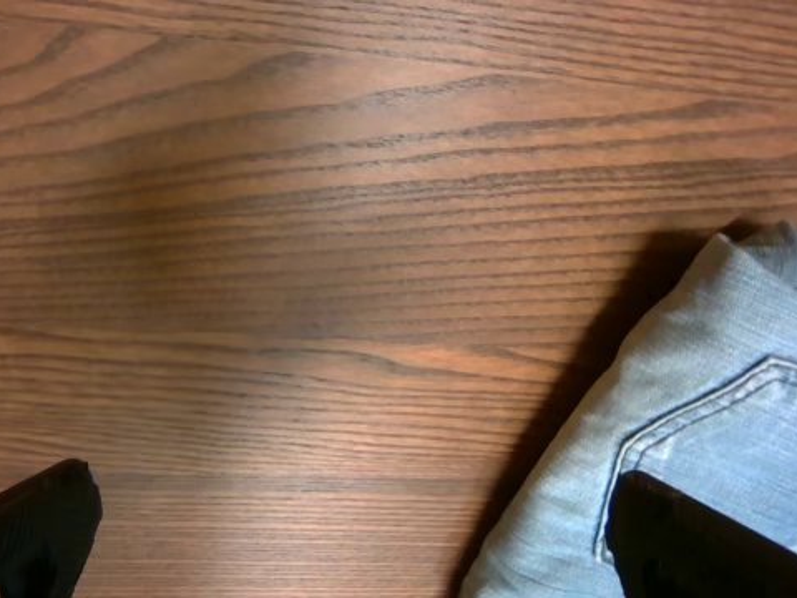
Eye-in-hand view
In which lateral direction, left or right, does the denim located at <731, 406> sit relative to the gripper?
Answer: Right
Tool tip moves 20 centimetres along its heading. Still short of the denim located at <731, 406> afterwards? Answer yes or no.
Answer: No
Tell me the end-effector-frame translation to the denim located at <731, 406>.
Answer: 16.3 centimetres to the right / 7.1 centimetres down / 11.7 centimetres forward
